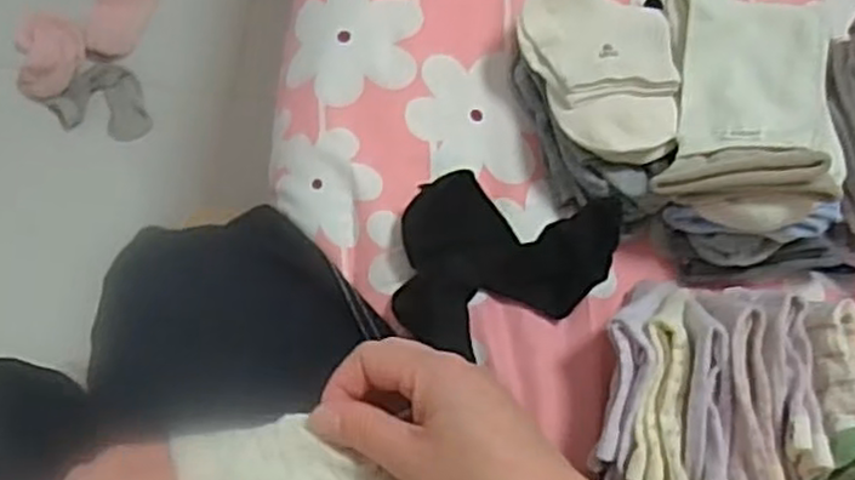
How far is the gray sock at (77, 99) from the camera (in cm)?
107.2
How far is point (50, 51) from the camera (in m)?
1.067
